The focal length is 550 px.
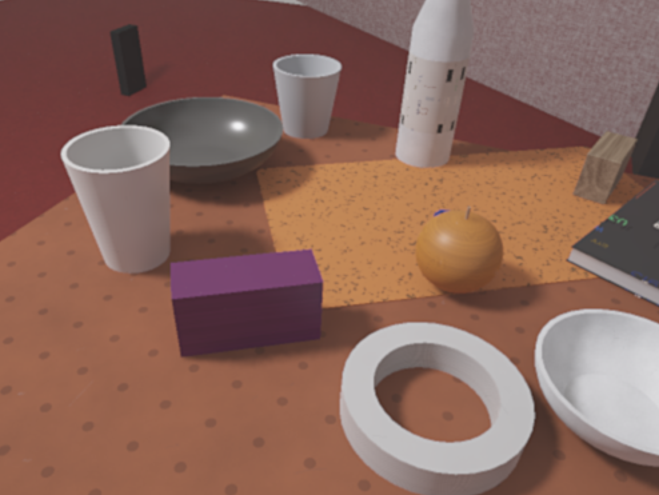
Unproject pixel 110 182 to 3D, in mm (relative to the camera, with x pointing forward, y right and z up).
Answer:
(381, -155, 46)

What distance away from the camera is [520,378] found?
34.5 centimetres

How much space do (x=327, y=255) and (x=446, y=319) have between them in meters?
0.116

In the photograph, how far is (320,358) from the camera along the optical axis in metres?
0.381

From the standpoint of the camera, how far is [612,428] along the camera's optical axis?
1.125ft

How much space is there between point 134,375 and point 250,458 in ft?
0.333

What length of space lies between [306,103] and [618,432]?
448mm

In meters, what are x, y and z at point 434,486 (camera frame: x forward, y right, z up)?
(0.297, 0.056, -0.129)

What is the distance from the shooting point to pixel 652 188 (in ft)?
1.857

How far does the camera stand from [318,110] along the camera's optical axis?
2.098 feet

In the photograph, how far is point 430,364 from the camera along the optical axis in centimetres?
37.8

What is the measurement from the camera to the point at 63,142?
2649 millimetres

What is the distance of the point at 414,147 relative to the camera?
1.981ft

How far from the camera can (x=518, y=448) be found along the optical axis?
30.4cm

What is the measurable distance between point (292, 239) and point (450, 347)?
0.184 m

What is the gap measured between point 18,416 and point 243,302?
154 mm

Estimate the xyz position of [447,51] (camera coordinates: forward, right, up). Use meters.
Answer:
(0.540, 0.113, 0.188)
